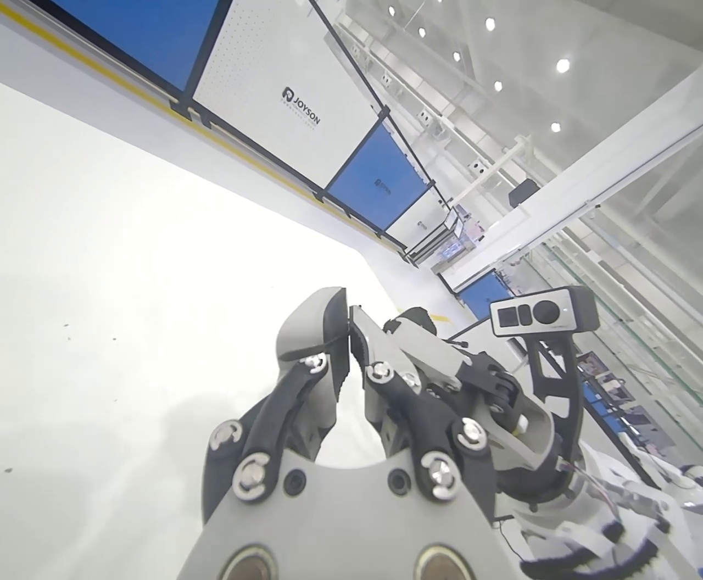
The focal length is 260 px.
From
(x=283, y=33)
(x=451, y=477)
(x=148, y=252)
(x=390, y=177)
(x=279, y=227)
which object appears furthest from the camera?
(x=390, y=177)

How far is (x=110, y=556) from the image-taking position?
129 millimetres

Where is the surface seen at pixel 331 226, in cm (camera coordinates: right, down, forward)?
(-13.4, -78.0, 241.8)

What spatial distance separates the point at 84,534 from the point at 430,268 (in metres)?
4.67

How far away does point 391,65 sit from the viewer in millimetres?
4830

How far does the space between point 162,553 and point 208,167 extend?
1869 mm

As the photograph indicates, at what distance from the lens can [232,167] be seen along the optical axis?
1.74m

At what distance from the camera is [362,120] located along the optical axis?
6.797 feet

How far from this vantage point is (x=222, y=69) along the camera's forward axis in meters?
1.46

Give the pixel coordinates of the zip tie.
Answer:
(333, 342)

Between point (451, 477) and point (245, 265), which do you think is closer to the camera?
point (451, 477)

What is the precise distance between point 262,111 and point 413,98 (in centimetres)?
432.9

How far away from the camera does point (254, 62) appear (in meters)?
1.48

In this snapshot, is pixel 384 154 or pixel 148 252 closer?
pixel 148 252

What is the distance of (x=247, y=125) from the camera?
69.33 inches

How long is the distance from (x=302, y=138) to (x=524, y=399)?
7.702ft

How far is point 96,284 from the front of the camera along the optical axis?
0.683 ft

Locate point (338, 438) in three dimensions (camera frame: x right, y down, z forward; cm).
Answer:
(-0.8, 15.5, 29.8)
